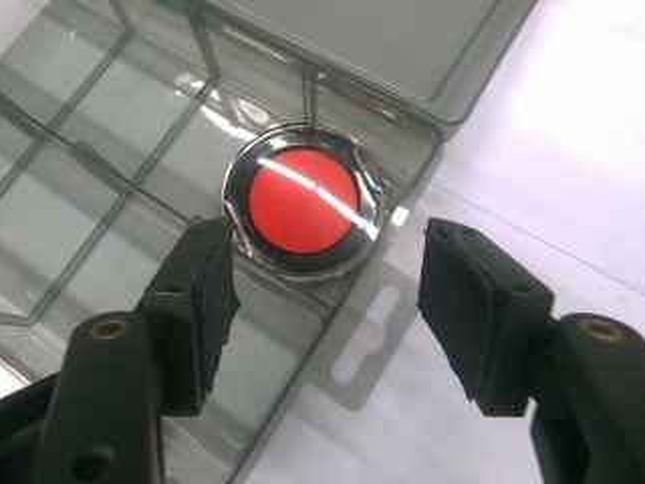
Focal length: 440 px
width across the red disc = 4.0 centimetres
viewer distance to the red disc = 16.1 centimetres
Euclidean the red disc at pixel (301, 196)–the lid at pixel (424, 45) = 8.9 centimetres
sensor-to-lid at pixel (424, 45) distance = 18.6 centimetres
